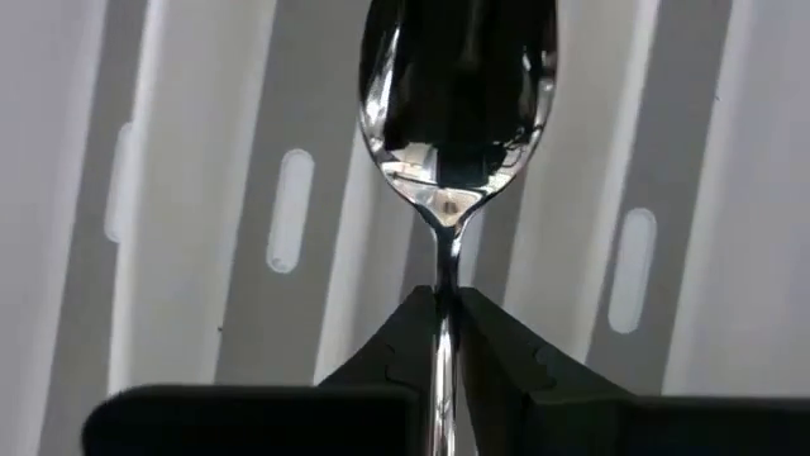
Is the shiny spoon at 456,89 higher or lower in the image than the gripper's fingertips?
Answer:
Higher.
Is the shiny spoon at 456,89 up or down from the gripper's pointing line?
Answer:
Up.
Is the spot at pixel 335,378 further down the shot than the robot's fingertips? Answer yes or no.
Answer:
Yes.
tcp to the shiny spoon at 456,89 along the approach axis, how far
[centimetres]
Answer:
About 1.1 centimetres.
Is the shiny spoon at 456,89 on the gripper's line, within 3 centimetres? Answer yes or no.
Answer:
No.
